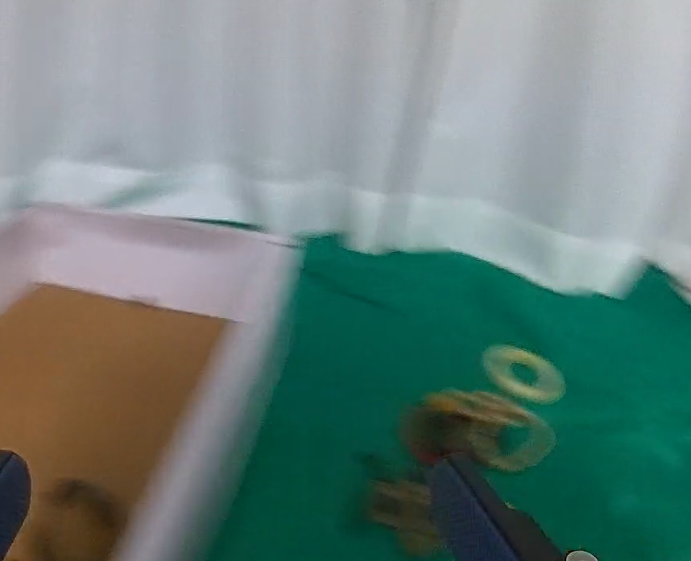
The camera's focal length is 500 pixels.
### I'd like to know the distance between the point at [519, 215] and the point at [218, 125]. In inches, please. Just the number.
18.3

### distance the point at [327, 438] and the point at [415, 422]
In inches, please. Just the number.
3.5

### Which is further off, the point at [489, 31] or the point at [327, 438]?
point at [489, 31]

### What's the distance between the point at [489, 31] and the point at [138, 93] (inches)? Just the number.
19.5

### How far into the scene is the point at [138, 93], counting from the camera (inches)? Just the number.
24.2

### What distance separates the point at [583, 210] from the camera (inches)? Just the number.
27.8

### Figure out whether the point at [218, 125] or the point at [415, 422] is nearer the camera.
point at [415, 422]

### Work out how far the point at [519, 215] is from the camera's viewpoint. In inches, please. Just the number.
29.0

